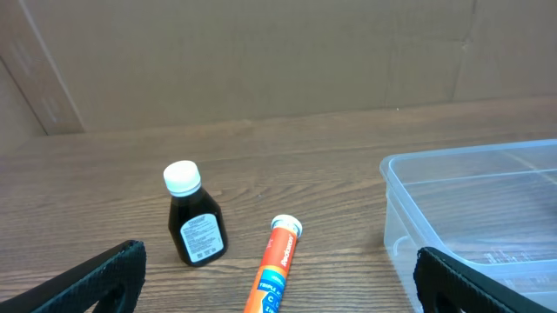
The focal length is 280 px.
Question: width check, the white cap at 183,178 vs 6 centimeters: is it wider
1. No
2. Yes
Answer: 1

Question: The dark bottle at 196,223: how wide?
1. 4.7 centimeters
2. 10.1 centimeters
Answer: 1

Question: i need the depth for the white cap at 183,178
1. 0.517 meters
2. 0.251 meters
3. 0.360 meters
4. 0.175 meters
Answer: 2

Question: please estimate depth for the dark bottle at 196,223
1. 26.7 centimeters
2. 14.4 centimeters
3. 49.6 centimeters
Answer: 1

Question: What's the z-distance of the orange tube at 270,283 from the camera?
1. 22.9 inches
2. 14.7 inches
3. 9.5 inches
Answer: 3

